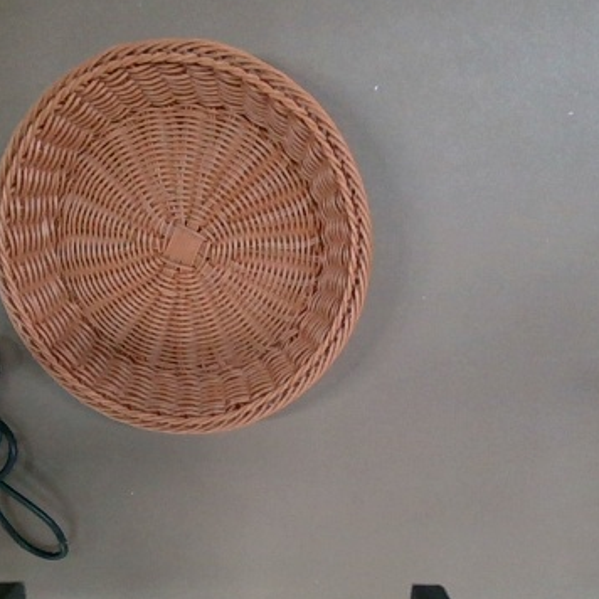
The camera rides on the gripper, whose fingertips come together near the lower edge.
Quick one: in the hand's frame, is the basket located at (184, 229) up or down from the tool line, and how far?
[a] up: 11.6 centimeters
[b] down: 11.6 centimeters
a
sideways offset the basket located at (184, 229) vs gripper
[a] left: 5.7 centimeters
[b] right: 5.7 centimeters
a
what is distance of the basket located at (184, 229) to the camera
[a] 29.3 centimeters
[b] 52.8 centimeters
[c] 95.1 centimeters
b
